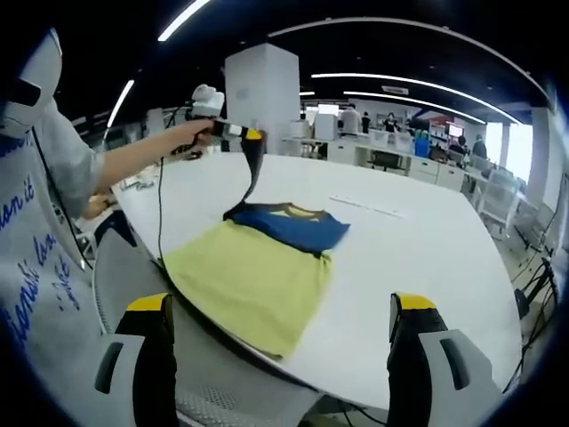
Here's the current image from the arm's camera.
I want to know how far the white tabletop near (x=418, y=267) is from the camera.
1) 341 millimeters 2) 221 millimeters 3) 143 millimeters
1

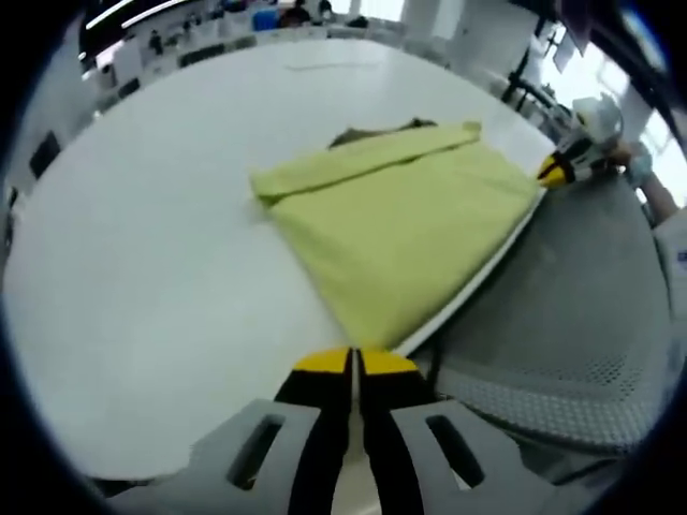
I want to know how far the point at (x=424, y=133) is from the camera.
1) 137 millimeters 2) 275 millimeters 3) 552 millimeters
2

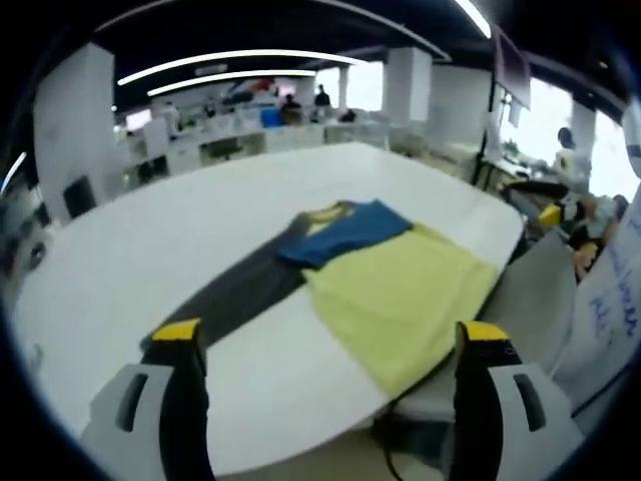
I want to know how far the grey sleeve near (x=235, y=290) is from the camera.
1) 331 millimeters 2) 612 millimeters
1

